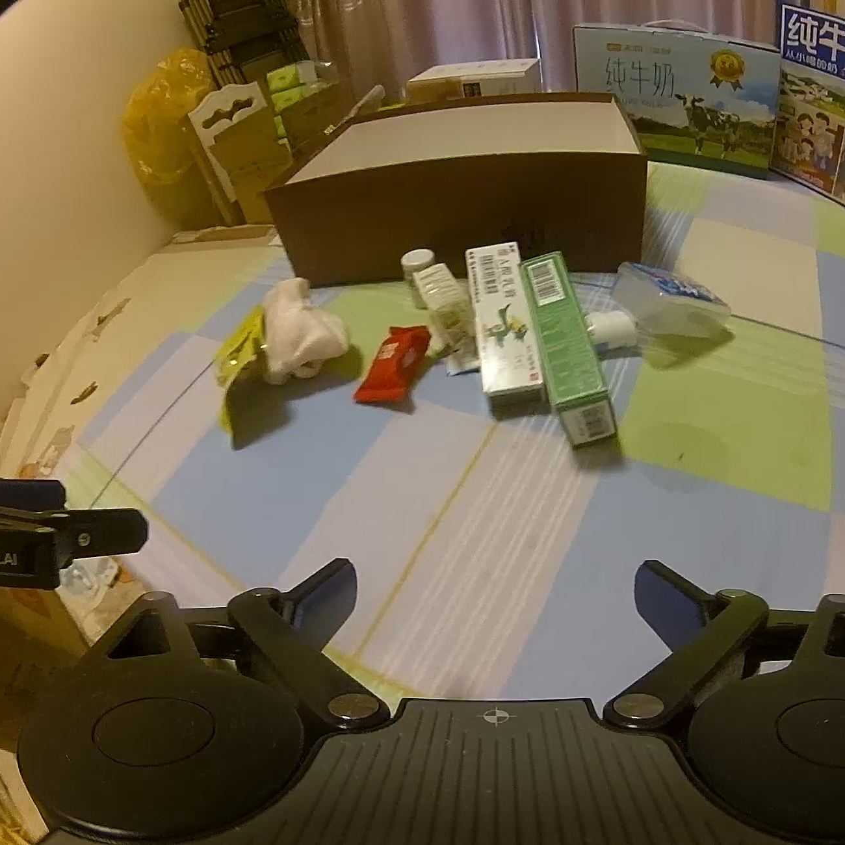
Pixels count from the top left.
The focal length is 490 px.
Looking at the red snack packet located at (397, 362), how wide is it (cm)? Around 3.3 centimetres, I'd say.
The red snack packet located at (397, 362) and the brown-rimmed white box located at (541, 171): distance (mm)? Roughly 193 millimetres.
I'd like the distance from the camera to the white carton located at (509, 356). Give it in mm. Somewhere near 319 millimetres.
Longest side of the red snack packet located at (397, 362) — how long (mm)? Around 65 millimetres, longest side.
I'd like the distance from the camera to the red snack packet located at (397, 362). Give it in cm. 33.8 centimetres, roughly.
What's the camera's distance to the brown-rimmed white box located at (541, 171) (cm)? Approximately 34.4 centimetres.
